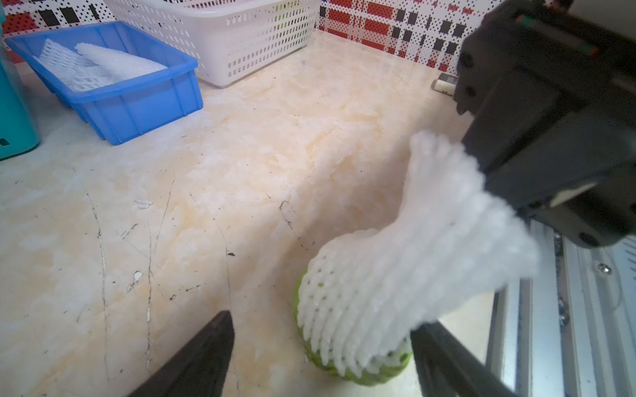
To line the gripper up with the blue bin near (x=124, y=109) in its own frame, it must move 57 mm up.
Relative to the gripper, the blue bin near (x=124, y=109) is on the left.
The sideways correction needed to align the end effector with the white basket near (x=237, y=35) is 121 mm left.
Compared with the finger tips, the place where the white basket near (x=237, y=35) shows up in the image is higher.
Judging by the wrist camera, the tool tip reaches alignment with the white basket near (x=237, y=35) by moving up.
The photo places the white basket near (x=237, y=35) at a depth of 320 mm.
